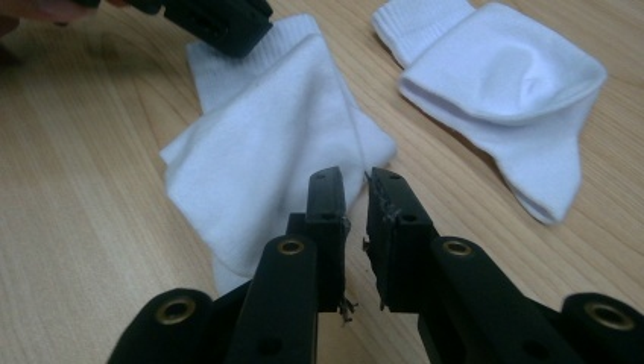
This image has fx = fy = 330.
Q1. Q: distance between pixel x=316, y=65 and pixel x=59, y=243? [metres]
A1. 0.119 m

Q2. Can you measure pixel x=395, y=137 to pixel x=529, y=254? [metres]
A2. 0.076 m

Q3. How much farther off is pixel x=59, y=243 than pixel x=448, y=255? [metres]
A3. 0.060 m

